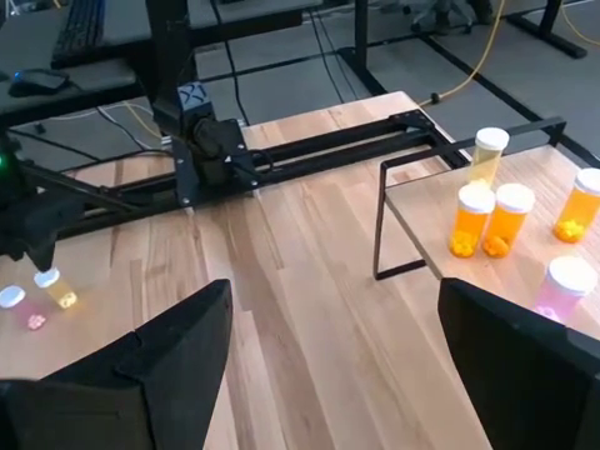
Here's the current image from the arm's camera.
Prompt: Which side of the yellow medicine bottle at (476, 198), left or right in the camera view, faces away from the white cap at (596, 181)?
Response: left

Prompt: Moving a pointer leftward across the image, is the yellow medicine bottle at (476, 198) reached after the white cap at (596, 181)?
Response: yes

